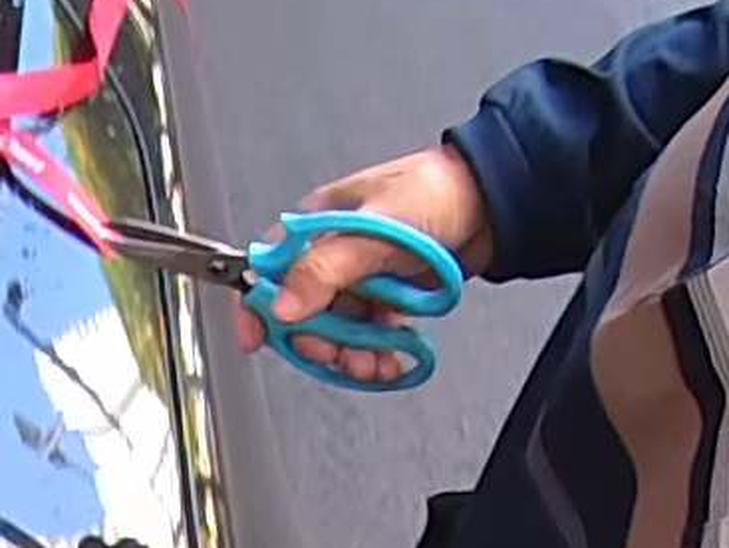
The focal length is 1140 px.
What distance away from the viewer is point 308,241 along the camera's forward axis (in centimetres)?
48.9

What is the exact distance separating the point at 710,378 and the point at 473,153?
221mm

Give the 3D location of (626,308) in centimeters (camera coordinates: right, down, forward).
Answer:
(7.9, 1.0, 34.6)

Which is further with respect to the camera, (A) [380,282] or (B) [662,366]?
(A) [380,282]

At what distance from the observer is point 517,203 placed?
0.523 meters

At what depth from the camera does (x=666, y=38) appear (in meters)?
0.524

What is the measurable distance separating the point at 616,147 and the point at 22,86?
0.407 m

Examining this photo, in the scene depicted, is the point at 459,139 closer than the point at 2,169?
Yes

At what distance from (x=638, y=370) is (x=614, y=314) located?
2.6cm

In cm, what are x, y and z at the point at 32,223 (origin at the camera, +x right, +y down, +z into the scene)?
(-19.8, -3.0, 67.6)

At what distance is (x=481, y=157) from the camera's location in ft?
1.681

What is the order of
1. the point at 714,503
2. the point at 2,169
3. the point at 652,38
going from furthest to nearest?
the point at 2,169
the point at 652,38
the point at 714,503

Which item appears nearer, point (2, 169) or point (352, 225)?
point (352, 225)

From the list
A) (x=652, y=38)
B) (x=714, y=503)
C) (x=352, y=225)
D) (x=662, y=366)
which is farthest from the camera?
(x=652, y=38)

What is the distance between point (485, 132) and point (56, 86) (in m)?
0.356

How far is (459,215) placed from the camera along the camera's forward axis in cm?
50.4

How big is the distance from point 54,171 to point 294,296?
0.285 meters

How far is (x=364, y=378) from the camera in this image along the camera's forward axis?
1.695 feet

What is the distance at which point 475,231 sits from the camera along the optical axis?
510 mm

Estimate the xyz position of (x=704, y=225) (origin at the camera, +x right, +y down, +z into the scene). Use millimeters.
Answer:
(98, -14, 333)

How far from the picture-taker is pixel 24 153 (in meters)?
0.694

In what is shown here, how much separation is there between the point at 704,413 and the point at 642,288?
0.159ft

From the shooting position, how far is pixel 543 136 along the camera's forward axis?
51.1 centimetres
